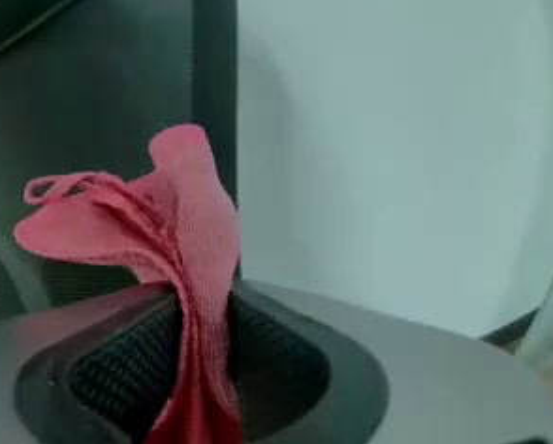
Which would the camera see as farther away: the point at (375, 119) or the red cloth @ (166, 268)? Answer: The point at (375, 119)
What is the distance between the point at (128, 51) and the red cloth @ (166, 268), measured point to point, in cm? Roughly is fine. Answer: 18 cm
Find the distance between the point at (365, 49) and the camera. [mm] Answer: 246 mm
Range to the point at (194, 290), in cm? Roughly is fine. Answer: 10 cm
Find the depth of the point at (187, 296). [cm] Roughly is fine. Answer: 10 cm
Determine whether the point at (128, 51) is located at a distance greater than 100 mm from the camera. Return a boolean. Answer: True
